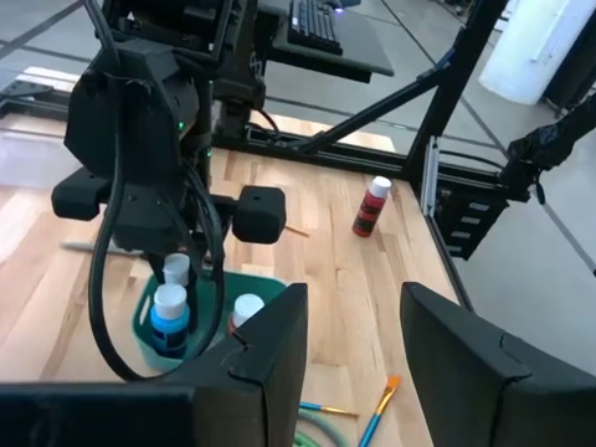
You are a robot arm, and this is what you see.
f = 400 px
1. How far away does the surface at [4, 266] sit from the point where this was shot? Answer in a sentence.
It's 18.4 inches away.
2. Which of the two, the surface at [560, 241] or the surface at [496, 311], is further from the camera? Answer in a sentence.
The surface at [560, 241] is more distant.
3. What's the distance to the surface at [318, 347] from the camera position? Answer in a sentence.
It's about 18.6 inches away.
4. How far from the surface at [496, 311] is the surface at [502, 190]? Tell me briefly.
Somewhere around 47.3 inches.
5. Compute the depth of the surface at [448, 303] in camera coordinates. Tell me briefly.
Roughly 3.5 inches from the viewpoint.
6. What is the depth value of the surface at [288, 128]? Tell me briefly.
33.5 inches from the camera.
